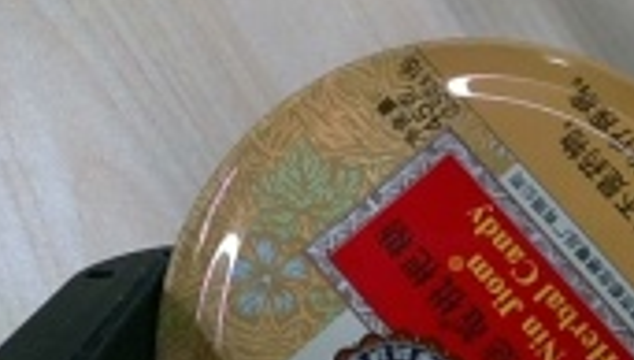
the surface at (294, 150) further from lens than the surface at (587, 9)
Answer yes or no.
Answer: no
Okay, the surface at (305, 161) versus the surface at (220, 102): which one's closer to the camera?
Answer: The surface at (305, 161).
In terms of distance to the camera, which is greater: the surface at (202, 61) or the surface at (420, 209)?
Answer: The farther one is the surface at (202, 61).
How far apart, point to point, are the surface at (202, 61) and the surface at (309, 276), in cm?
Answer: Roughly 7.9 cm in a straight line.
From the surface at (305, 161), how far is the surface at (587, 9), in cm?
Answer: About 8.6 cm, straight-line.
Depth to the surface at (309, 276), please. In cm, please.
Answer: The camera is 8.2 cm from the surface at (309, 276).
